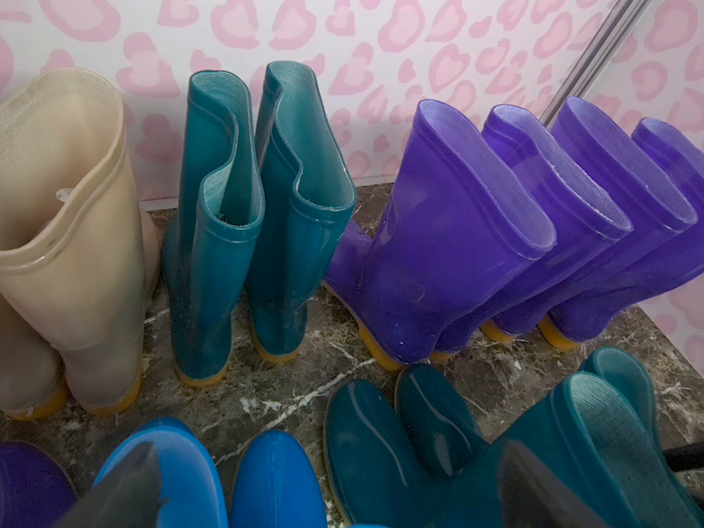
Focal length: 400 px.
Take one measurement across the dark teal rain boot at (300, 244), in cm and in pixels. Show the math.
Physical size ≈ 28.6 cm
Edge pixels: (293, 356), (312, 70)
Size in the image = sqrt((312 - 293)^2 + (356 - 70)^2) = 287 px
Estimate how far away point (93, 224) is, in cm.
23.8
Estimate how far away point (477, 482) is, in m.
0.258
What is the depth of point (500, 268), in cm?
31.3
